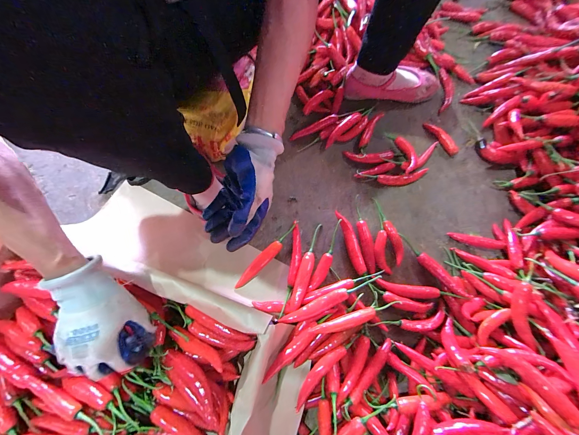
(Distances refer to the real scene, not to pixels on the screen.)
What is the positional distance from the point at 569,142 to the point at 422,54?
1.161 ft

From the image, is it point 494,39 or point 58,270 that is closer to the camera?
point 58,270

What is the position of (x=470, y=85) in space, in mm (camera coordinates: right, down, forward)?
(449, -327, 604)

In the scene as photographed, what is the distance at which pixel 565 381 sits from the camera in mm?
332

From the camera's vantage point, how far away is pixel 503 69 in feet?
1.909

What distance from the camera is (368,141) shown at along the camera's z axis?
55.9 cm

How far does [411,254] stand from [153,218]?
21.54 inches

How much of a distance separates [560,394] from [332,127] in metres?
0.559

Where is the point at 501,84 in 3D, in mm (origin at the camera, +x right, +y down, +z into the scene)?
(495, -312, 569)

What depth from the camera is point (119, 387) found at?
14.53 inches

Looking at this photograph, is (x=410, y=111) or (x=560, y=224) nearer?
(x=560, y=224)

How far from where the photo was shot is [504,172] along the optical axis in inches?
20.12

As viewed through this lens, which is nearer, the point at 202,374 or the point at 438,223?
the point at 202,374

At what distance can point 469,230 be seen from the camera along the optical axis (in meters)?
0.500

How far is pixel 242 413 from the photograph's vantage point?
312 mm

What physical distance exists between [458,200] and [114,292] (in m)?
0.637

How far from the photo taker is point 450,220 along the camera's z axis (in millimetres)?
510

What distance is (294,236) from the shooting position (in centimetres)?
50.2

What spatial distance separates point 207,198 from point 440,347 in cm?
50.7

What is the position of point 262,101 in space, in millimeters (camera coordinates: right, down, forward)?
(-35, -151, 317)

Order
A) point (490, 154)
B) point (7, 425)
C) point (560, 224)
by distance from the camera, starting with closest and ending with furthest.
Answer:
1. point (7, 425)
2. point (560, 224)
3. point (490, 154)

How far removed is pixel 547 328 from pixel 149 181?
2.544ft

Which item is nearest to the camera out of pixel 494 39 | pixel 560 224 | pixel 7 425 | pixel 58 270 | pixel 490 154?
pixel 58 270
